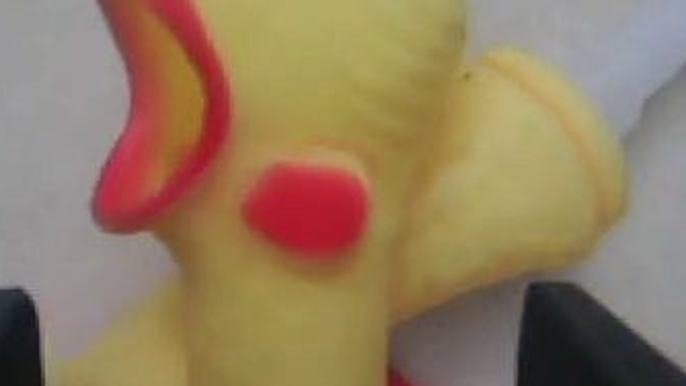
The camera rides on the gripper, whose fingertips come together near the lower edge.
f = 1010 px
- gap between jaw tips and the thin white stick? Round it. Tell me briefly.
- 12 cm away.
